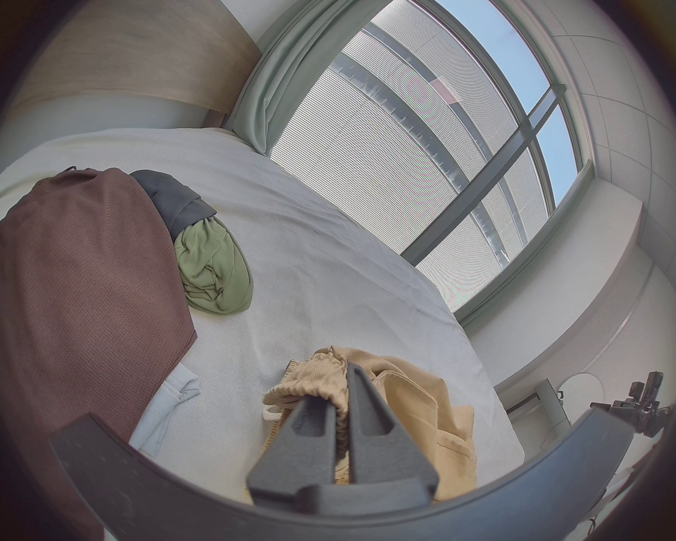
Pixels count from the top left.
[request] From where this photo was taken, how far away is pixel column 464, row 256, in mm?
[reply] ~1457 millimeters
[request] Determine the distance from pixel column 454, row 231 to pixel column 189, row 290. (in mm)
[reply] ~1628 millimeters
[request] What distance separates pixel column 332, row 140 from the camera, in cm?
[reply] ~96.4 centimeters
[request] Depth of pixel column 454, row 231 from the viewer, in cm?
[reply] ~130.9 centimeters
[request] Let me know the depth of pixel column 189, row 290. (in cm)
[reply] ~17.1 centimeters
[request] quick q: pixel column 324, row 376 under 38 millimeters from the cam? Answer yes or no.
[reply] no
